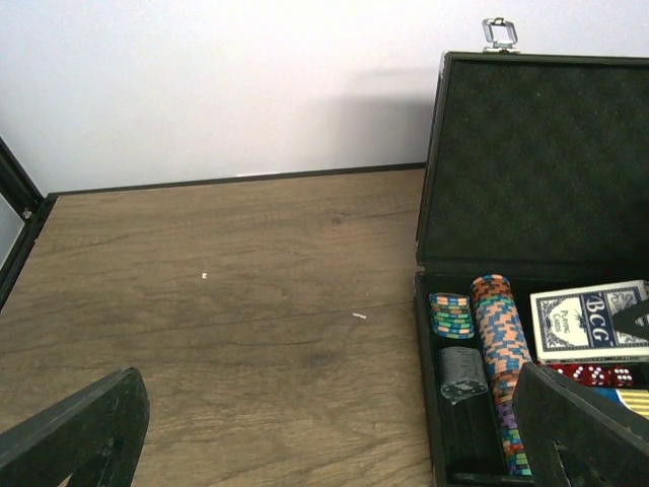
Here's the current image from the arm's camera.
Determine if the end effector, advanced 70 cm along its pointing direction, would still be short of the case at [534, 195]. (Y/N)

N.

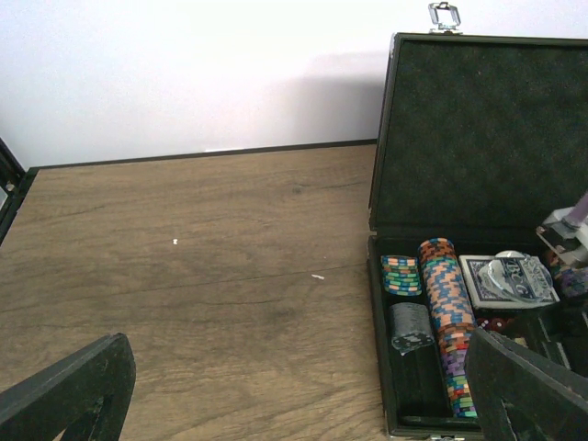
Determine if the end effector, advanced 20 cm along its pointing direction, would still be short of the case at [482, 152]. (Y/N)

Y.

